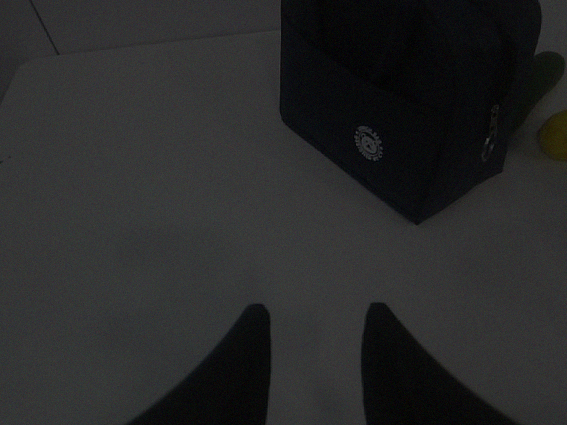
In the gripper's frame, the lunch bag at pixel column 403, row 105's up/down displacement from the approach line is 2.0 cm up.
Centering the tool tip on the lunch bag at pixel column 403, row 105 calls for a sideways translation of 7.0 cm right.
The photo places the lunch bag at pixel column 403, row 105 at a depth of 36.5 cm.
